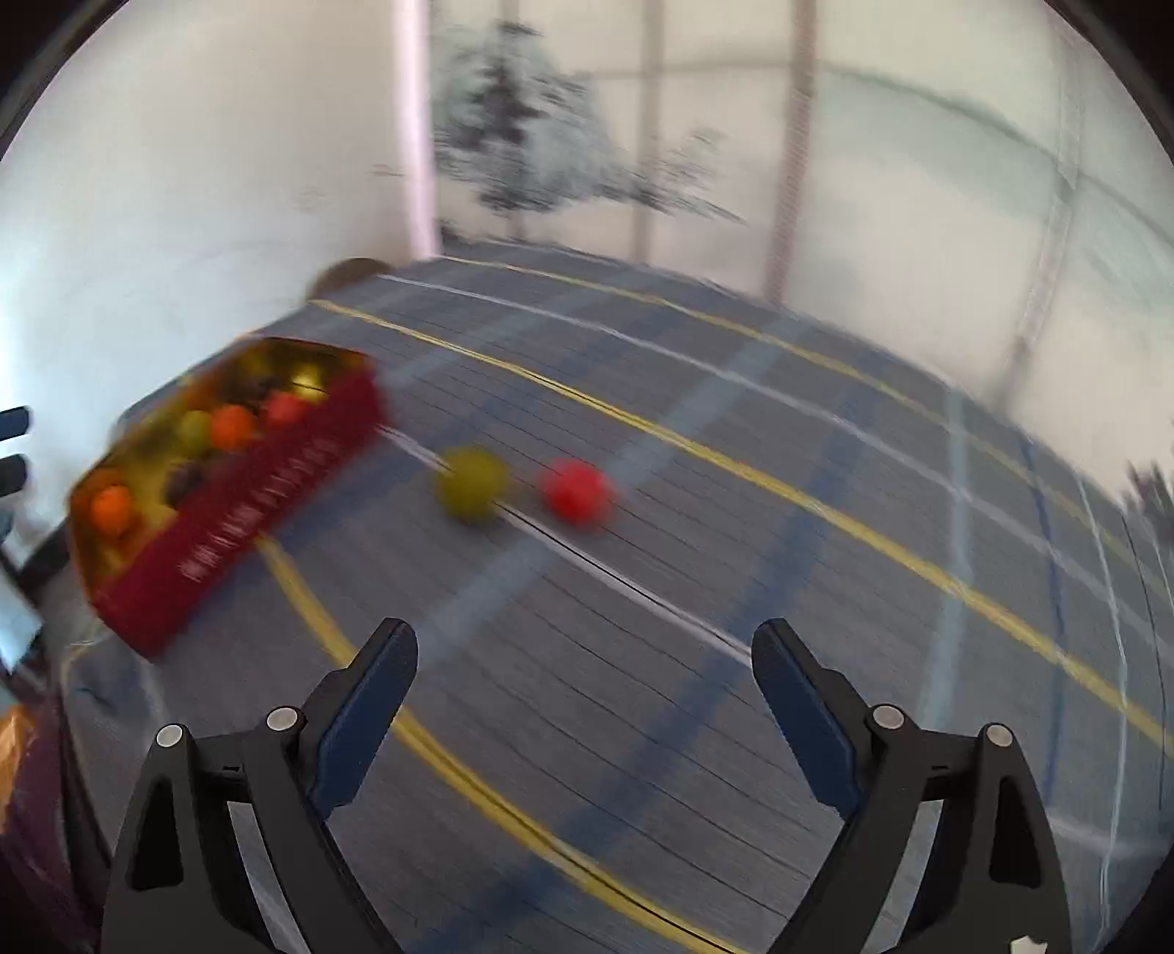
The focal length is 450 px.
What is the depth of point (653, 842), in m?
0.119
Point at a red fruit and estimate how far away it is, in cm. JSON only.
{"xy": [577, 492], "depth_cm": 21.1}
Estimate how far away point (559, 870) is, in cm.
11.2
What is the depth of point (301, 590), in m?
0.189
